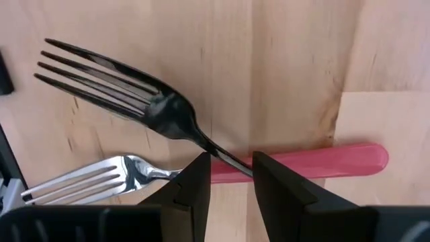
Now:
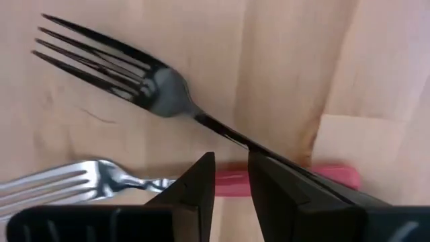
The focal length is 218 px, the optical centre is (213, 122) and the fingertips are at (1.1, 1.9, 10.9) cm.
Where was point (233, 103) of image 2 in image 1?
[249, 92]
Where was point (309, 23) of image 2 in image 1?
out of view
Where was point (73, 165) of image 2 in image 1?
[103, 161]
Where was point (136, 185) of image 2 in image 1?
[163, 176]
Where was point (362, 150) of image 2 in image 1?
[389, 126]
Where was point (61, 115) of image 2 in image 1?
[87, 120]
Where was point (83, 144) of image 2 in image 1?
[110, 141]
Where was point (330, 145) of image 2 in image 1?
[353, 124]
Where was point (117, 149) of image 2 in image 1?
[141, 143]
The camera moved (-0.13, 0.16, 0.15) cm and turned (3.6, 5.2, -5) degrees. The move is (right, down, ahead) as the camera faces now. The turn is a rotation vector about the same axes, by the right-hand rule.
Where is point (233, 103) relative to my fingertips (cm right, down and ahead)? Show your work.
In image 1: (249, 92)
Lens distortion: small
Without the rotation = (249, 92) rotated by (-3.6, -5.2, 5) degrees = (231, 108)
Disparity in y = 108 - 103 = 5 px, too small to triangulate
Depth ≈ 10.7 cm
Right of the camera = (x - centre x) · depth / focal length = (233 - 213) · 10.7 / 218 = 1.0 cm
Down from the camera = (y - centre y) · depth / focal length = (103 - 122) · 10.7 / 218 = -0.9 cm
Offset = (right, down, depth) - fingertips = (1.0, -0.9, 10.7) - (1.1, 1.9, 10.9) = (-0.1, -2.8, -0.2) cm
Between the fingers? no
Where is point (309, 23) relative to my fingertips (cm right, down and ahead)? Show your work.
In image 1: out of view, so can't triangulate
Depth ≈ 9.5 cm
Right of the camera = (x - centre x) · depth / focal length = (309 - 213) · 9.5 / 218 = 4.2 cm
Down from the camera = (y - centre y) · depth / focal length = (23 - 122) · 9.5 / 218 = -4.3 cm
Offset = (right, down, depth) - fingertips = (4.2, -4.3, 9.5) - (1.1, 1.9, 10.9) = (3.1, -6.2, -1.4) cm
Between the fingers? no
